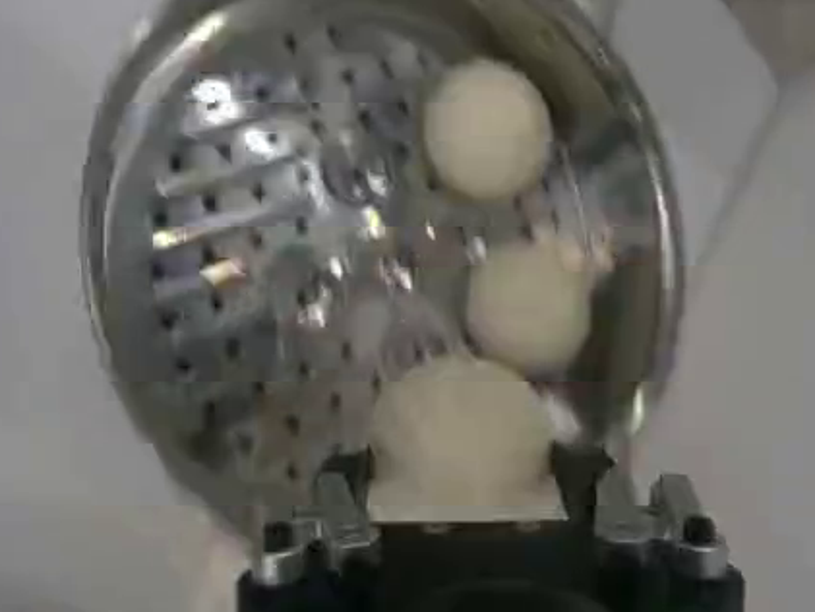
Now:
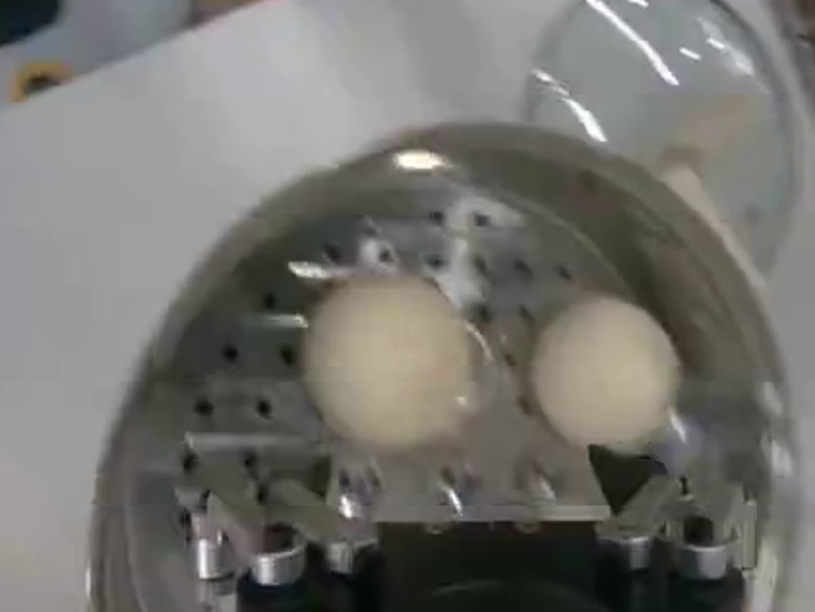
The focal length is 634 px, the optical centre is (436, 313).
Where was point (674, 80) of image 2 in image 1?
out of view
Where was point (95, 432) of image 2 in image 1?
[80, 370]
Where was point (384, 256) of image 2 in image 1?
[260, 96]
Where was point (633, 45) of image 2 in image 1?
out of view
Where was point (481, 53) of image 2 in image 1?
out of view
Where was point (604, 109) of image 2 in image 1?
out of view
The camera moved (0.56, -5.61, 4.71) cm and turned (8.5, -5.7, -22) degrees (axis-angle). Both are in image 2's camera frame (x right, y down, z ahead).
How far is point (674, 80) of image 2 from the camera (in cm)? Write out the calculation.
Match in image 1: out of view, so can't triangulate
Estimated depth ≈ 56.6 cm
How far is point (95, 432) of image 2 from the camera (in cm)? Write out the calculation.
Match in image 1: (80, 370)
Lens distortion: small
Without the rotation = (80, 370) rotated by (-8.5, 5.7, 22) degrees = (142, 337)
Shift in y = 337 - 432 = -95 px
Pixels from centre = 337 - 313 = 24 px
Depth = (focal length · move down - pixels from centre · move ahead) / shift = (634 · (-5.61) - 24 · 4.71) / (-95) = (-3556.74 - 113.04) / (-95) = -3669.78 / (-95) = 38.6 cm
